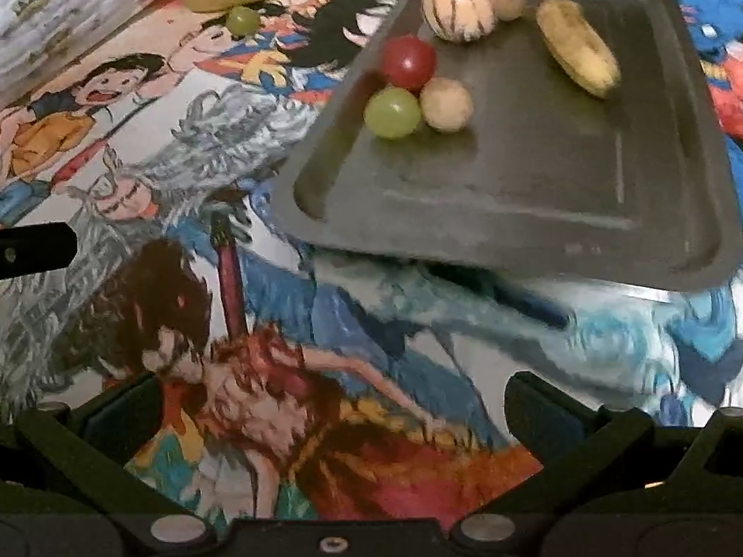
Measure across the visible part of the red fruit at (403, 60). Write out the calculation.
Real size ≈ 3.1 cm
Edges: (382, 54), (435, 70)
Size in the image = √((435 - 382)² + (70 - 54)²) = 55 px
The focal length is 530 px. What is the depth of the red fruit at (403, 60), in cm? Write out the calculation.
Distance = focal length · real size / size in the image = 530 · 3.1 / 55 = 29.9 cm
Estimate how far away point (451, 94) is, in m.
0.240
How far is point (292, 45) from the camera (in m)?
0.351
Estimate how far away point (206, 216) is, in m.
0.241
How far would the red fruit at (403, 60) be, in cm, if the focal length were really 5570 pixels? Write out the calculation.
Distance = focal length · real size / size in the image = 5570 · 3.1 / 55 = 313.9 cm
